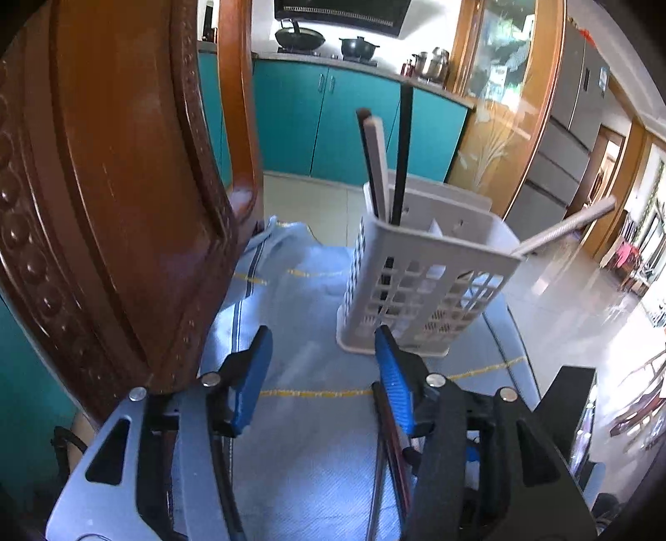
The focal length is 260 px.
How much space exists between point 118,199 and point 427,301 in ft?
0.730

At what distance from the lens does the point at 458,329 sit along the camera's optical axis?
0.231 meters

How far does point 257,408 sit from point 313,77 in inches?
58.17

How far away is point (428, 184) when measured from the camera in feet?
0.681

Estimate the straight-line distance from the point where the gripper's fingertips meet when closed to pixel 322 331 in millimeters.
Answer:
141

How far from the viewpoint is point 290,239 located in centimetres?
36.2

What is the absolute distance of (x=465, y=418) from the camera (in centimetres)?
5.5

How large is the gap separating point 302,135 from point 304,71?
0.390 m

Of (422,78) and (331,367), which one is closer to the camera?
(331,367)

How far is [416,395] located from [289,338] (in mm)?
196

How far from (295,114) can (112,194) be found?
1.449m

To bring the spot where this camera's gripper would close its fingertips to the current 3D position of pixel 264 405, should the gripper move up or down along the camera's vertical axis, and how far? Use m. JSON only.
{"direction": "down", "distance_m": 0.084}

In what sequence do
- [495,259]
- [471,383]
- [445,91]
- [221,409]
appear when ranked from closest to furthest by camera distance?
[221,409] < [495,259] < [471,383] < [445,91]

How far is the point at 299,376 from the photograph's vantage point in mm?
224

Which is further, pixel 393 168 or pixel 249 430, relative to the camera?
pixel 393 168

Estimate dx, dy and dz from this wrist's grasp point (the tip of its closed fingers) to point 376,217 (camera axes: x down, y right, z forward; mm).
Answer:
(-67, 35, 27)

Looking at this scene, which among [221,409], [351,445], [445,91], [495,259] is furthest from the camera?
[445,91]

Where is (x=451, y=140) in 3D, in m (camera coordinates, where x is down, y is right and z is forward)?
(-0.769, 0.771, 1.253)

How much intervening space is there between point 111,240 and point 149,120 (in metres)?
0.069

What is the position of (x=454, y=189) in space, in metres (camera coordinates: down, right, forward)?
(-0.073, 0.122, 0.207)

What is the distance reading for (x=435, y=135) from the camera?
1.254 meters

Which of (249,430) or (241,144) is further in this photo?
(241,144)

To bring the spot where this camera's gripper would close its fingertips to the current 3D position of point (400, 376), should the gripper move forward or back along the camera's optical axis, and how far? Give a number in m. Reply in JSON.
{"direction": "back", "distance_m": 0.050}

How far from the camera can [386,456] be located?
0.174 m

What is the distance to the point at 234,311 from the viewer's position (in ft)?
0.861

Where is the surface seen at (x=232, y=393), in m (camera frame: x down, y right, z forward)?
(0.040, -0.028, 0.070)

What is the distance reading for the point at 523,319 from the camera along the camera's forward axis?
98.5cm
